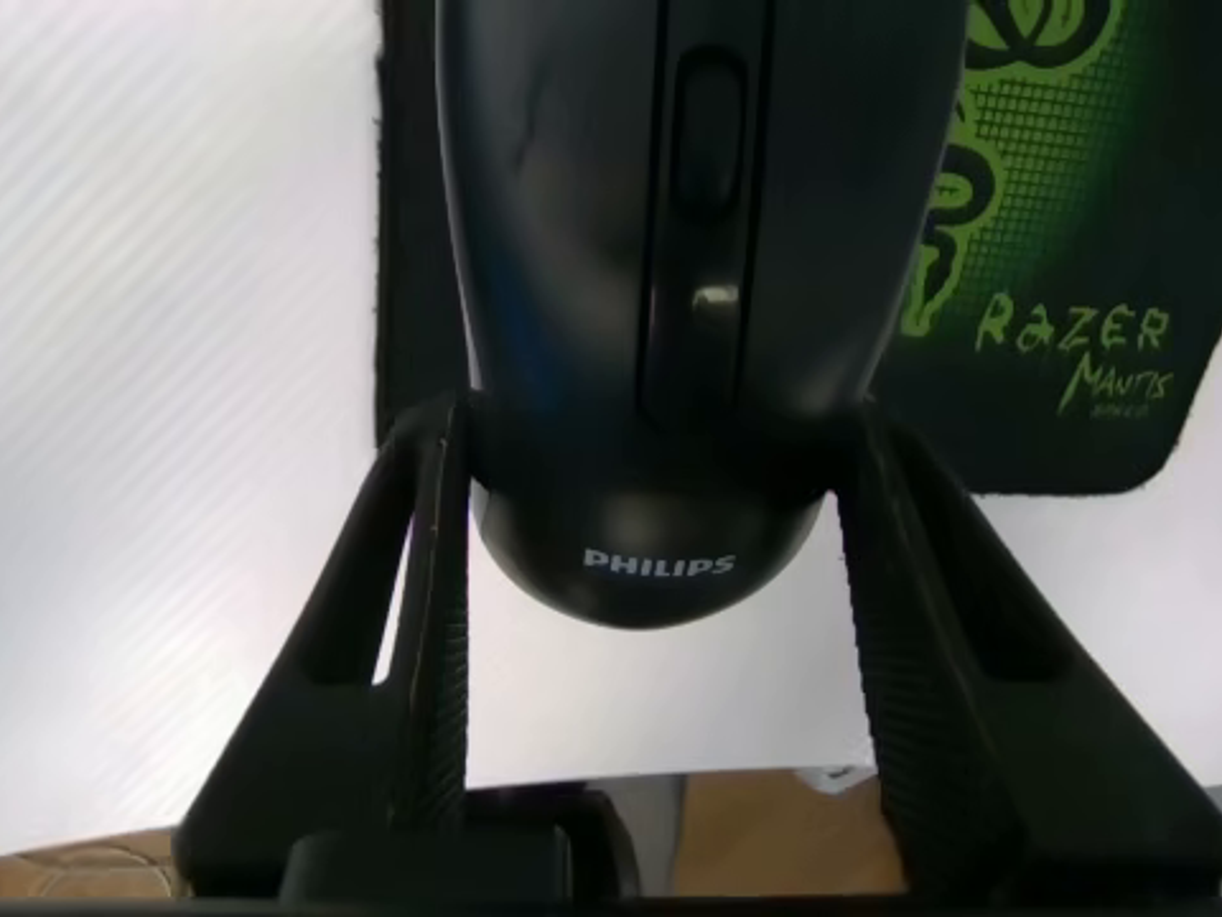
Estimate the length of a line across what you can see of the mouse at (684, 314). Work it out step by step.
Physical size: about 5.3 cm
Opposite edges: (464, 314), (894, 314)
Size in the image = 894 - 464 = 430 px
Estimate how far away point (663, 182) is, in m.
0.09
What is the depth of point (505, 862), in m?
0.06
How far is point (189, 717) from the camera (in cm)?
25.8
